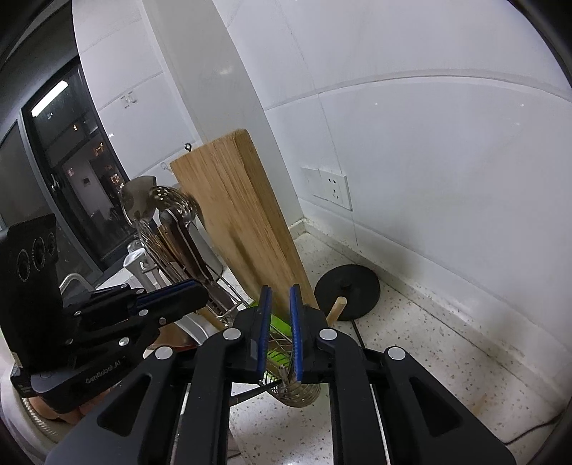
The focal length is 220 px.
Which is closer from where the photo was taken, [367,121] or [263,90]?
[367,121]

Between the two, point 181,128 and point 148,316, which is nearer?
point 148,316

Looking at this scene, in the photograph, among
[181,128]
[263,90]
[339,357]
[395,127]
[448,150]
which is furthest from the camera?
[181,128]

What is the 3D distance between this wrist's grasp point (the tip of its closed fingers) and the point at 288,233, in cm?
9.5

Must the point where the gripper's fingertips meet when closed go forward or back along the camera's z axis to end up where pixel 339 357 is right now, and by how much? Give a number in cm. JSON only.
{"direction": "back", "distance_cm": 6.3}

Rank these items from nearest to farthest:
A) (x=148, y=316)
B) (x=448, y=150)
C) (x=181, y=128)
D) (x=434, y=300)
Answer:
(x=148, y=316), (x=448, y=150), (x=434, y=300), (x=181, y=128)

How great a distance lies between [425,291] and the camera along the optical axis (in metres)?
0.365

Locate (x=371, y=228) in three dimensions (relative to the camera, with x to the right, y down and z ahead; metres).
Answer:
(0.193, -0.025, 0.447)

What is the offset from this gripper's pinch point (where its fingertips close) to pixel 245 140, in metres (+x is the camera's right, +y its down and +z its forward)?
(-0.030, -0.115, 0.032)

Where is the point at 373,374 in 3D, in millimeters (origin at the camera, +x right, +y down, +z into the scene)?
(32, 48, 63)

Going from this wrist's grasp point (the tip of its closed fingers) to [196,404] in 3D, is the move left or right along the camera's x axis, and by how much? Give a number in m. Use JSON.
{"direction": "left", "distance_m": 0.025}

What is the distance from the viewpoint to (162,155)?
63.2cm

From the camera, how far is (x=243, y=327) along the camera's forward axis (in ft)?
0.283

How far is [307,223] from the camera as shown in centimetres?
72.9

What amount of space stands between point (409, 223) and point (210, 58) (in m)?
0.622

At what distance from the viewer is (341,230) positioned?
0.578m

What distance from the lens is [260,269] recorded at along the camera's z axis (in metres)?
0.293

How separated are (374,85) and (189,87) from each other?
1.510ft

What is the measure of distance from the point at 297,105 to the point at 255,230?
1.121ft

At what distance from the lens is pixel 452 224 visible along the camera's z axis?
0.251 m

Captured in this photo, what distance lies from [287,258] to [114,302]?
0.166m

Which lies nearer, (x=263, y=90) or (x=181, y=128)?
(x=263, y=90)

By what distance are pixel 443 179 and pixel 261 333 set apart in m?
0.293

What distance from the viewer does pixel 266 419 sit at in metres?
0.313

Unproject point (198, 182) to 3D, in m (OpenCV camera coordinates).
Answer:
(-0.108, -0.074, 0.268)

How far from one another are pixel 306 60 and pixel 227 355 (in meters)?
0.433

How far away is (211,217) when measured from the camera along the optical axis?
31.4cm
